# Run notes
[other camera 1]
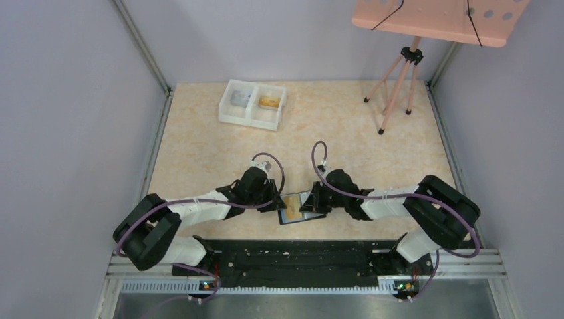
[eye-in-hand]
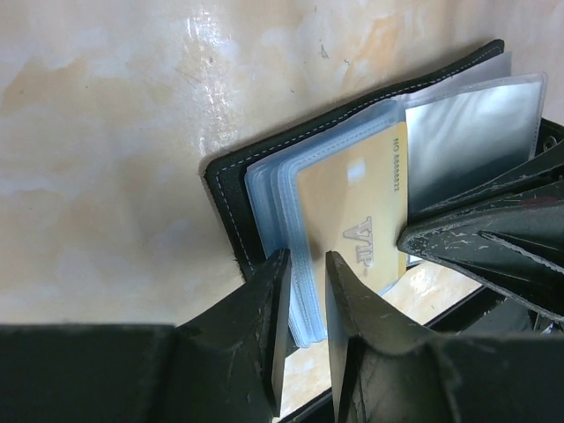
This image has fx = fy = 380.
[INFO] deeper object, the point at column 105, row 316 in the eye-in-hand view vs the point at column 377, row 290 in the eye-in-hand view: The point at column 377, row 290 in the eye-in-hand view.
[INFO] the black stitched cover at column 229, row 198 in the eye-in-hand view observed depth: 13.1 cm.
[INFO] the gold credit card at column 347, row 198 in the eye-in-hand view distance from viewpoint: 14.9 cm.
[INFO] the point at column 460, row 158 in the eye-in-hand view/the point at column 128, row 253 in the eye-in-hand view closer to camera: The point at column 128, row 253 in the eye-in-hand view.
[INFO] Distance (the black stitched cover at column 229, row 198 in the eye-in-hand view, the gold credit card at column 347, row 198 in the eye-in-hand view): 4.7 cm.
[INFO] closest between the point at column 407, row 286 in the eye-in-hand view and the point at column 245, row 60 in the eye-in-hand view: The point at column 245, row 60 in the eye-in-hand view.
